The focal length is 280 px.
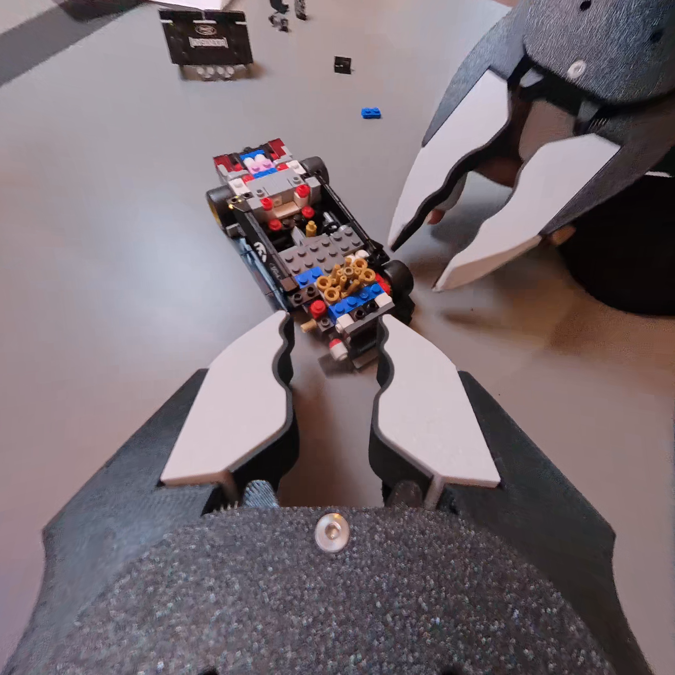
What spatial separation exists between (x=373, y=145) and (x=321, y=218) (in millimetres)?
107

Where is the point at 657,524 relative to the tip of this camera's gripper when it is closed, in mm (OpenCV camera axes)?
(176, 112, 12)

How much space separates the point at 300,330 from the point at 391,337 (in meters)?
0.075

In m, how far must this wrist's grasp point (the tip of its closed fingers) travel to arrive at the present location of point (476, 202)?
0.174

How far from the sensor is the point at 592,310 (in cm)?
20.4

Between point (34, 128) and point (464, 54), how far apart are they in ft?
1.322

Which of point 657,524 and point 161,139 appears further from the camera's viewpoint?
point 161,139

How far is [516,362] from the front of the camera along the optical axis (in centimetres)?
18.1

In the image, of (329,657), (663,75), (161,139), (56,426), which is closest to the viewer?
(329,657)

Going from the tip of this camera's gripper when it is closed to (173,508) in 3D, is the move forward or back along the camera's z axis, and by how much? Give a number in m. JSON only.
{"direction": "back", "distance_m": 0.088}

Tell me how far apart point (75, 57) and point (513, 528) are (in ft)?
1.315

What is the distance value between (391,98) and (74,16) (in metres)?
0.287

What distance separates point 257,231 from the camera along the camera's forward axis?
6.23 inches

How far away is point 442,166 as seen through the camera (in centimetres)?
15.3

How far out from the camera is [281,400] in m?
0.080

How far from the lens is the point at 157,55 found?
24.3cm

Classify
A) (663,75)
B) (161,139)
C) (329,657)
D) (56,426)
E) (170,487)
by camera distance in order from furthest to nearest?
1. (161,139)
2. (56,426)
3. (663,75)
4. (170,487)
5. (329,657)

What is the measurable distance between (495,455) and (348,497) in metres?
0.096

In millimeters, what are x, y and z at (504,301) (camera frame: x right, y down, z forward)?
(116, -25, 197)

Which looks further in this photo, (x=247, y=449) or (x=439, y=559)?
(x=247, y=449)

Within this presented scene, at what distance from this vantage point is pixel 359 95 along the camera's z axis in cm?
26.0

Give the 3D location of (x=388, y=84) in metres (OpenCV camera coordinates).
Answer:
(0.049, -0.243, 0.272)

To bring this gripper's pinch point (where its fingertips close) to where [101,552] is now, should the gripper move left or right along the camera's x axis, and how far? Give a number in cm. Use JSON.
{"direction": "left", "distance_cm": 4.0}

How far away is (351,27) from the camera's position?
0.301 metres

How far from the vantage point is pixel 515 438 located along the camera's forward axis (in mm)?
71

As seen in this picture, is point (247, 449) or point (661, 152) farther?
point (661, 152)

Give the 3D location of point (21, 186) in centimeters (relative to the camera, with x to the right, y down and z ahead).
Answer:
(-20.1, -9.7, 18.1)
